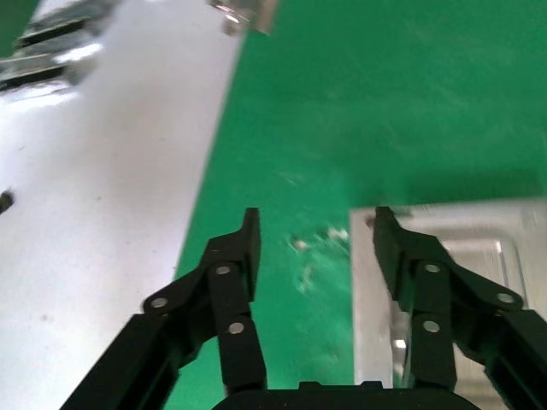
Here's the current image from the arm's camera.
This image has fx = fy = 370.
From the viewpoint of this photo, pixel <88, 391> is 8.2 centimeters away.
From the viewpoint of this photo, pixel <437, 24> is 26.4 centimeters away.
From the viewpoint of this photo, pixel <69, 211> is 43.1 centimeters away.
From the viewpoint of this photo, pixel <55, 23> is 56.2 centimeters away.
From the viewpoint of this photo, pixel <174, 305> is 10.7 centimeters away.
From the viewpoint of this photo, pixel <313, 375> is 20.5 centimeters away.
